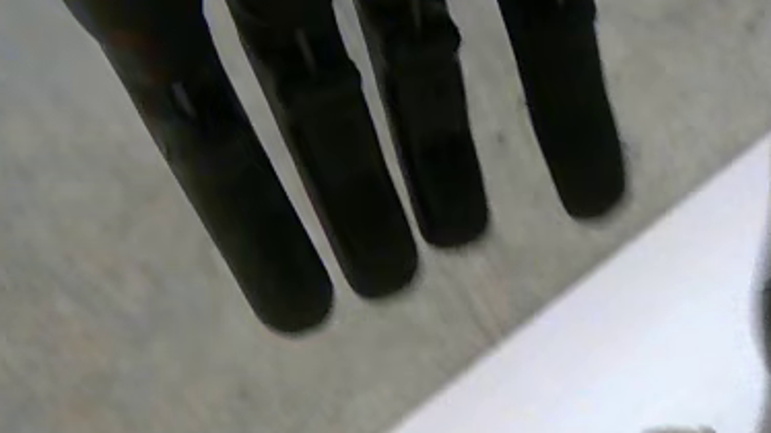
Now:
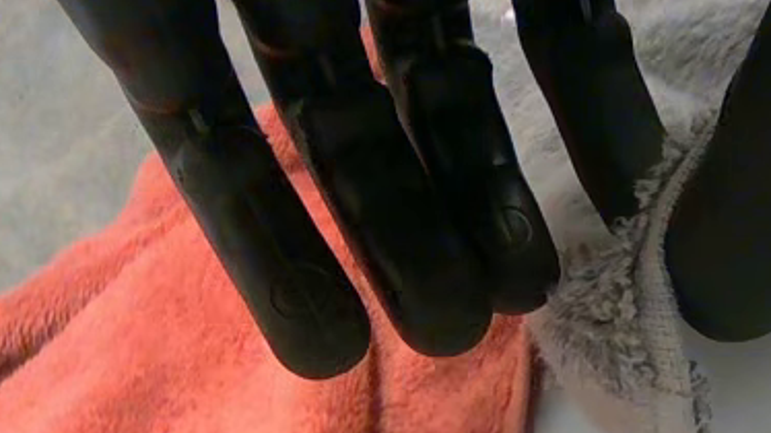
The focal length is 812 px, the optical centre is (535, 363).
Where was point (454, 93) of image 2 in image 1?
moved
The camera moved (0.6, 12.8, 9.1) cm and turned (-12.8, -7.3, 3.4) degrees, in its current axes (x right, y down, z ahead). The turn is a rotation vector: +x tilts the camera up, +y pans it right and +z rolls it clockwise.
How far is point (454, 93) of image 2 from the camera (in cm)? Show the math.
Match in image 1: it moved, so can't triangulate
Depth by eye: about 13.5 cm
